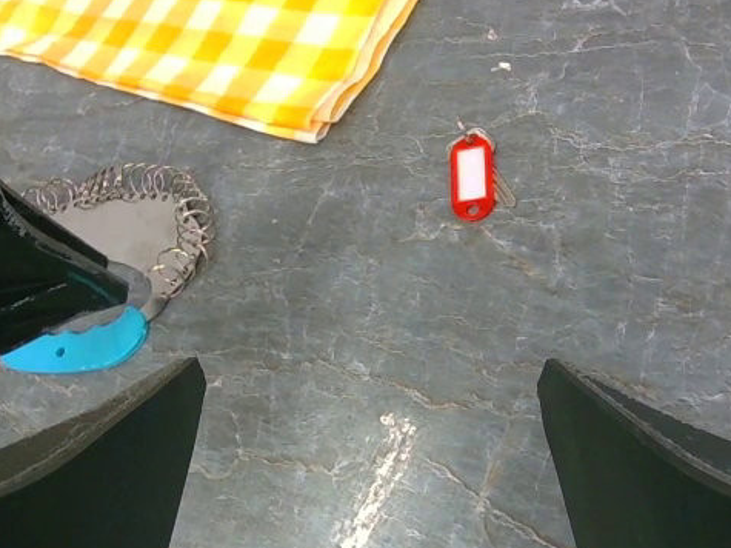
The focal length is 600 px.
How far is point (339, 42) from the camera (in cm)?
37.5
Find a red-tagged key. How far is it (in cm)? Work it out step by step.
Location: (470, 153)
Opposite edges: (450, 175), (493, 175)
Span in the image = 493 - 450 = 43 px
Physical span ≈ 2.2 cm
Depth = focal length * physical span / span in the image = 600 * 2.2 / 43 = 30.7 cm
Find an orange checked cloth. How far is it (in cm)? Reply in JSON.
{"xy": [268, 45], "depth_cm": 39.7}
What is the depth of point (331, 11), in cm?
38.9
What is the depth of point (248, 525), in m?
0.283
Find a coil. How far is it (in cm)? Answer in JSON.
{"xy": [136, 180], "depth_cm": 39.8}
